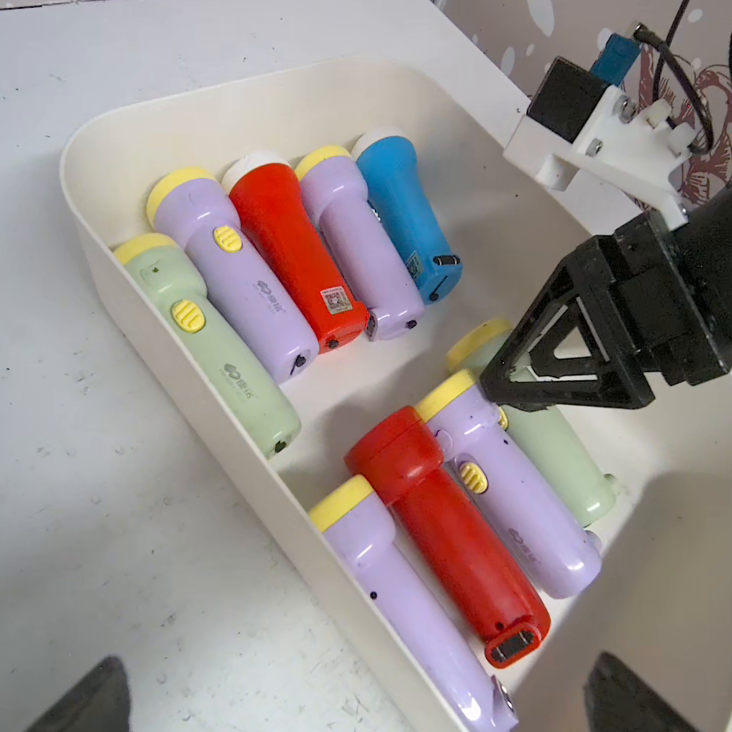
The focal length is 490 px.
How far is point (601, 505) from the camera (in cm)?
27.1
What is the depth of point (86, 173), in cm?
23.1
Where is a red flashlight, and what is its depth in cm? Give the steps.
Pixel: (394, 456)
Edge pixels: (426, 559), (483, 517)
Span in pixels = sqrt((483 - 426)**2 + (559 - 517)**2) = 71 px
Actual span ~ 3.3 cm
Depth = focal length * actual span / span in pixels = 490 * 3.3 / 71 = 22.8 cm
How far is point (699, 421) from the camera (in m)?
0.308
